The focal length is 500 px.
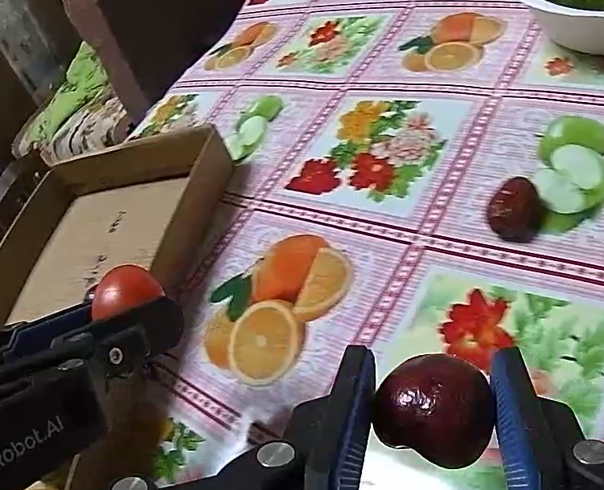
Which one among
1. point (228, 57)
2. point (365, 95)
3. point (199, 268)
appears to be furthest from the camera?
point (228, 57)

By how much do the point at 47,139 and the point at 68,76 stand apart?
441 mm

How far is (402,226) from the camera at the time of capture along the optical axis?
25.1 cm

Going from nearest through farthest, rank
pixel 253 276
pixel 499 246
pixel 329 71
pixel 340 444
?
1. pixel 340 444
2. pixel 499 246
3. pixel 253 276
4. pixel 329 71

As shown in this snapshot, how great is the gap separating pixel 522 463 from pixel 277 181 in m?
0.27

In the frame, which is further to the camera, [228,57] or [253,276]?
[228,57]

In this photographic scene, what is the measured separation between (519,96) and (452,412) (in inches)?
9.39

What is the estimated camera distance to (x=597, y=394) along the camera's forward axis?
0.15m

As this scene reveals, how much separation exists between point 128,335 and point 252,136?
0.817ft

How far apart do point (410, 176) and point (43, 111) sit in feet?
8.87

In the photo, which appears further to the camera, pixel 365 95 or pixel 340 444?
pixel 365 95

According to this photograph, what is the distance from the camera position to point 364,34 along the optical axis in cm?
40.8

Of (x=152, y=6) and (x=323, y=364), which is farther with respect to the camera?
(x=152, y=6)

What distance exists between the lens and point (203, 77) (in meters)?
0.48

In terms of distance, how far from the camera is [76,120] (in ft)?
6.48

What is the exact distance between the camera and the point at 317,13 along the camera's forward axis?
468 mm

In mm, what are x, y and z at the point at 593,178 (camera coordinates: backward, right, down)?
(-213, 143, -33)

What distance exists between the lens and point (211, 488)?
75mm

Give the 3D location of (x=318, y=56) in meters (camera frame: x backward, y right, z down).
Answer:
(-0.413, 0.009, -0.164)

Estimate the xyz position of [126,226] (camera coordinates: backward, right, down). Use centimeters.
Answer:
(-36.0, -13.4, -1.3)

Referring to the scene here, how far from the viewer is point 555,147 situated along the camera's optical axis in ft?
0.78

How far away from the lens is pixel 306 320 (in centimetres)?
24.0

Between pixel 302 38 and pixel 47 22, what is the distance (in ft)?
10.49
